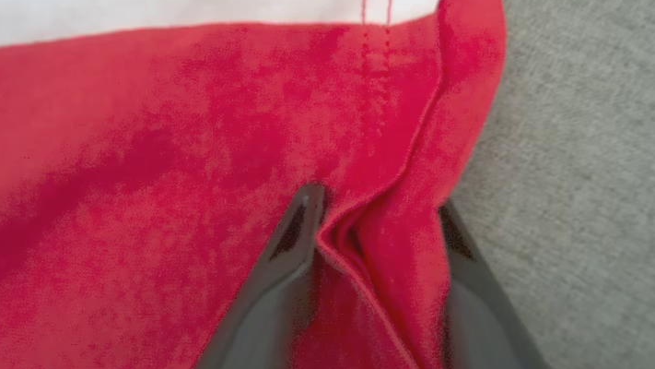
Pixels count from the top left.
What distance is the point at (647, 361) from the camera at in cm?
7.7 centimeters.
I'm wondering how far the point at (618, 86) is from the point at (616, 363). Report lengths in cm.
5.3 centimeters.
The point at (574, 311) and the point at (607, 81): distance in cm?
4.7 centimeters.
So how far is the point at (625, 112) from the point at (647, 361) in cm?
4.7 centimeters.
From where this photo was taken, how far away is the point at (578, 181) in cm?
8.5 centimeters.
